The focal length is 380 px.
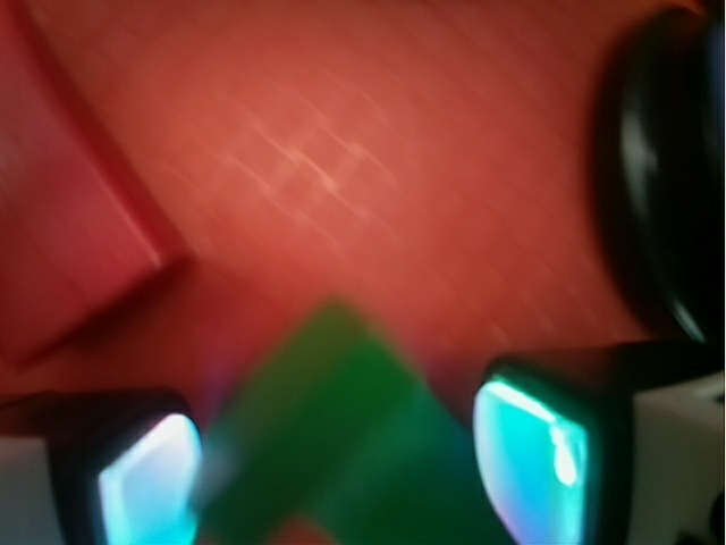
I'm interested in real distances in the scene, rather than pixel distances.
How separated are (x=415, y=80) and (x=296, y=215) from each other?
0.135 ft

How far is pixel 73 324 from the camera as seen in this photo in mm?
62

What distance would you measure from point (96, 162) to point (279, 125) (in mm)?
37

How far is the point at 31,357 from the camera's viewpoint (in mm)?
61

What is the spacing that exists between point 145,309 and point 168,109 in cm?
4.4

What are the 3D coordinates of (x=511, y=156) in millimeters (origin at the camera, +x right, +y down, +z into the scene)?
(39, -29, 87)

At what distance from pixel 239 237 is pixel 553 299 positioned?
2.99 inches

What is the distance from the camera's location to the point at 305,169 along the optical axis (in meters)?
0.083

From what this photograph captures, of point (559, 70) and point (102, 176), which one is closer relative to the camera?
point (102, 176)

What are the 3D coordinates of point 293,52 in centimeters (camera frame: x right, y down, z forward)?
(-1.2, -5.0, 8.2)

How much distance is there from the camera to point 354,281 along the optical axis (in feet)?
0.280

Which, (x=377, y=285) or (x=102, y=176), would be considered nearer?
(x=102, y=176)

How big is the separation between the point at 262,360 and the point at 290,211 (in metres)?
0.034

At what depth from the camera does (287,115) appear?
82 millimetres

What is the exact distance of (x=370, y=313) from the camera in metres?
0.086

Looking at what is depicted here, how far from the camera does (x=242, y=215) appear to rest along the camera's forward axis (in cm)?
8.2

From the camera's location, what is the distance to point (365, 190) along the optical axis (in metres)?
0.085

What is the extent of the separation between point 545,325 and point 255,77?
8.9 centimetres

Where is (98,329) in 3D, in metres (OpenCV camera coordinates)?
(-0.053, 0.011, 0.078)

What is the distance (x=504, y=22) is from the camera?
84mm
